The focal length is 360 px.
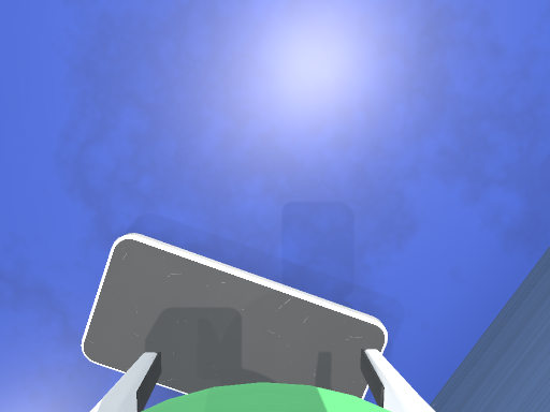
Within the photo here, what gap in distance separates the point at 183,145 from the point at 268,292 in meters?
0.090

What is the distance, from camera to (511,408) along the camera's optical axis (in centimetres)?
16.0

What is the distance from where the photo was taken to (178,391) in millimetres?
195

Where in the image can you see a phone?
(221, 324)

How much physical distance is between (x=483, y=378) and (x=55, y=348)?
0.233 m

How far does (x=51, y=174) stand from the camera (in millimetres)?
191

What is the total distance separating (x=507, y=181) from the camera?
191 millimetres

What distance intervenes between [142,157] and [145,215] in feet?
0.103

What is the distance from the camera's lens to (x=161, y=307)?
190 millimetres

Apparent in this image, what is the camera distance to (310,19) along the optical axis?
0.183m

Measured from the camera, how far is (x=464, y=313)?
0.651 ft

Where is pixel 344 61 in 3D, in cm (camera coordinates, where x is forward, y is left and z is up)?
(18.5, -3.6, 7.5)

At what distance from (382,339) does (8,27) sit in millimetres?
256

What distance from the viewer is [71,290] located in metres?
0.198

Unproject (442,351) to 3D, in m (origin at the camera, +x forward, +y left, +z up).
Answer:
(0.201, -0.094, -0.082)
